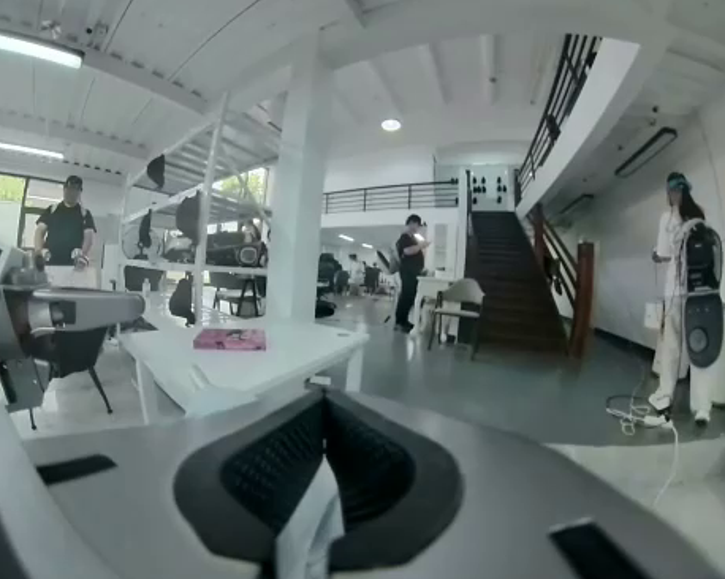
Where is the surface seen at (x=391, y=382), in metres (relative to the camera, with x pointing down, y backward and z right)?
(0.719, -1.812, 0.234)

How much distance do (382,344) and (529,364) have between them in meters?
1.59

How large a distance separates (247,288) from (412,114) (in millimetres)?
6694

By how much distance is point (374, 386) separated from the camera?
5.670 feet

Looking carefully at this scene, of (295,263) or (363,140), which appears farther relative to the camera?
(363,140)

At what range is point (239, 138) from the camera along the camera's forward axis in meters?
1.26

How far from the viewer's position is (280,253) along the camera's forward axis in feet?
4.43

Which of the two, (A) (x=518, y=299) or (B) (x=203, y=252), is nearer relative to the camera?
(B) (x=203, y=252)

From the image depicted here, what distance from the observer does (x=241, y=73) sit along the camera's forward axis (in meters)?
1.53

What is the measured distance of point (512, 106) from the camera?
4.76 meters

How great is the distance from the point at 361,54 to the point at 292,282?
5.545 ft

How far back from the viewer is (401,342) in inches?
111.18

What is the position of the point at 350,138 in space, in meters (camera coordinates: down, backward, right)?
(-4.631, -6.480, -0.274)

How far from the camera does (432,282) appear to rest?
3.00 metres

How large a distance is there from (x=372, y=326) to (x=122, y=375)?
3029 mm

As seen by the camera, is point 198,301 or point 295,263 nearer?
point 198,301

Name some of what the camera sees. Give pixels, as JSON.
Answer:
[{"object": "staircase", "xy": [518, 277]}]

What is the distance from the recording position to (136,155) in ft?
8.04
